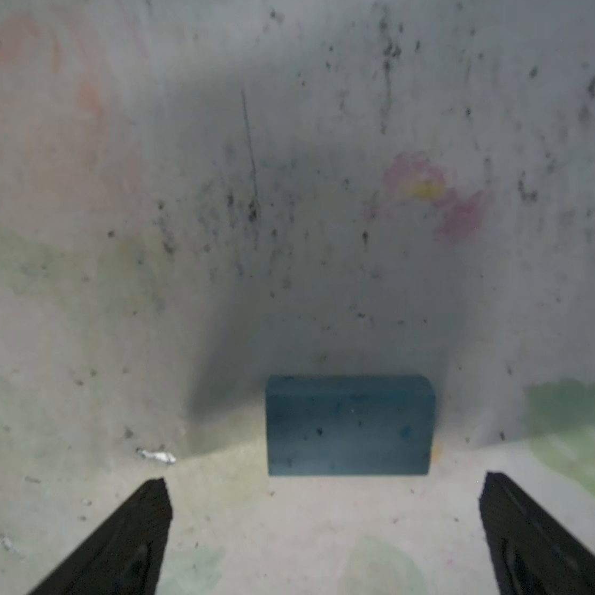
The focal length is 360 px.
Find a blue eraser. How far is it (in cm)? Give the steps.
Pixel: (341, 424)
Edges: (266, 425), (433, 425)
Span in the image = 433 - 266 = 167 px
Physical span ≈ 4.5 cm
Depth = focal length · physical span / span in the image = 360 · 4.5 / 167 = 9.7 cm
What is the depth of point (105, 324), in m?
0.10
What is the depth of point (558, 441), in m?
0.11
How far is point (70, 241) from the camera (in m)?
0.09
